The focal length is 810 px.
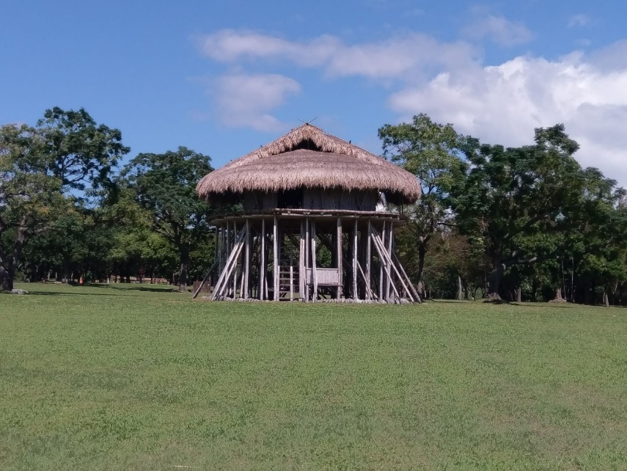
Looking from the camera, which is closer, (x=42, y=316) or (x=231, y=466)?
(x=231, y=466)

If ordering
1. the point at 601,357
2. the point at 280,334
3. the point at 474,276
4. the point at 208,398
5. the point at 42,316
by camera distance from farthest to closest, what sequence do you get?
1. the point at 474,276
2. the point at 42,316
3. the point at 280,334
4. the point at 601,357
5. the point at 208,398

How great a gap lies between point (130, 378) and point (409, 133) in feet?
118

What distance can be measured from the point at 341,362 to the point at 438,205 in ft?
107

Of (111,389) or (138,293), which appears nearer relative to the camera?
(111,389)

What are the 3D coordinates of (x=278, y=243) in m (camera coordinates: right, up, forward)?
(-1.52, -0.33, 34.84)

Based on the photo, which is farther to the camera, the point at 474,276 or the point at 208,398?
the point at 474,276

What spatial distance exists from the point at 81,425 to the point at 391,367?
5460 mm

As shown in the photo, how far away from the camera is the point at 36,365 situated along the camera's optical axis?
12.1 meters

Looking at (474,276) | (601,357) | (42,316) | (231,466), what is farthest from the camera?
(474,276)

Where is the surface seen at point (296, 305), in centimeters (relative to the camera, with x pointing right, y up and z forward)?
(-62, -258, 2967)

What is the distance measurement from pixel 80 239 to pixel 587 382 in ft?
203

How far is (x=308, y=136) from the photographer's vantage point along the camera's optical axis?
3691 cm

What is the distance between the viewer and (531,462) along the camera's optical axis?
288 inches

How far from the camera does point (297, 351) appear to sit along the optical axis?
47.1 feet

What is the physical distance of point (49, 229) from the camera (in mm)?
37281

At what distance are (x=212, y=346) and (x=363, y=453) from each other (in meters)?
7.80

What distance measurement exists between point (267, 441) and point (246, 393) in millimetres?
2304

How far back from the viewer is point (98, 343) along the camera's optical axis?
49.2 feet

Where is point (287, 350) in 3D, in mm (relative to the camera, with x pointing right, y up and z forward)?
(-461, -2060, 14453)

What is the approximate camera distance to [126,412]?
8.91m

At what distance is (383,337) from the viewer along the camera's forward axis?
57.0 feet

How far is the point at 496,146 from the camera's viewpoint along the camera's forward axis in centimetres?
4238
